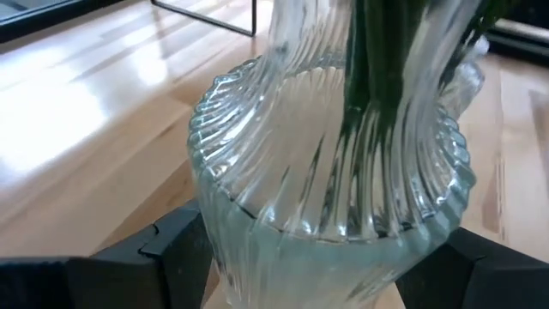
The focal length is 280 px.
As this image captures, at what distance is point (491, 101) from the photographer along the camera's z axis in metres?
0.361

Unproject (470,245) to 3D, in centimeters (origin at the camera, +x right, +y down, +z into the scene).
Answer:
(4.6, 2.1, 6.5)

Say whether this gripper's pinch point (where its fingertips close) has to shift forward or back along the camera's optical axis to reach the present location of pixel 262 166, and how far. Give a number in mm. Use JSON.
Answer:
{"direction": "back", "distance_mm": 44}

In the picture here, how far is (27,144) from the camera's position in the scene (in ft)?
0.817

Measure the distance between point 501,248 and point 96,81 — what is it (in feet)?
1.253

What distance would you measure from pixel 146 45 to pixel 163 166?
0.754 ft

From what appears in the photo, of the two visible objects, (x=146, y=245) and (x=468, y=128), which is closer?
(x=146, y=245)

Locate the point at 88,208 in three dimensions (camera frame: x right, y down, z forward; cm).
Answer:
(-14.5, 4.0, 21.3)

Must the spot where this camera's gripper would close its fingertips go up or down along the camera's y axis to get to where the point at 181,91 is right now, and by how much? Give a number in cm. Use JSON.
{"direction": "up", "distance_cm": 9.4}

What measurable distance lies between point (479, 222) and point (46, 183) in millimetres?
362

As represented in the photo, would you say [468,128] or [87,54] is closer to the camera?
[468,128]

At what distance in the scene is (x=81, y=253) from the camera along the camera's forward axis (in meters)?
0.189

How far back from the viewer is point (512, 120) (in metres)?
0.336

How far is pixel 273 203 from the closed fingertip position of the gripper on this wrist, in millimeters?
49

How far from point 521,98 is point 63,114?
1.834ft

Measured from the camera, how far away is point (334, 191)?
6.2 cm

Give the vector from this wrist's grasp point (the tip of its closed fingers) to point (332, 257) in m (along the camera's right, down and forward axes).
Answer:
(0.002, 0.003, -0.050)

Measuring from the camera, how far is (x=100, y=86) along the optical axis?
0.314 m

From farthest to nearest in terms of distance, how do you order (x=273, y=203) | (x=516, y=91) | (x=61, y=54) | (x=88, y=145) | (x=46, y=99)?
(x=516, y=91)
(x=61, y=54)
(x=46, y=99)
(x=88, y=145)
(x=273, y=203)

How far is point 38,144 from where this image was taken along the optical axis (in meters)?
0.250

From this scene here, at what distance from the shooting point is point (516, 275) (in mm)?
51

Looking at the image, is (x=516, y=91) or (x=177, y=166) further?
(x=516, y=91)

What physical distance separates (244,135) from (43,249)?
0.206m

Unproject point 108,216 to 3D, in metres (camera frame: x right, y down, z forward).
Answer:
(-0.127, 0.045, 0.209)

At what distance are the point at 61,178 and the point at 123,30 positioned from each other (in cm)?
27.5

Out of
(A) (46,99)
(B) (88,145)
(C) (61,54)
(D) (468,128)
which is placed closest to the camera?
(B) (88,145)

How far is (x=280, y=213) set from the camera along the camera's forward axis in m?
0.062
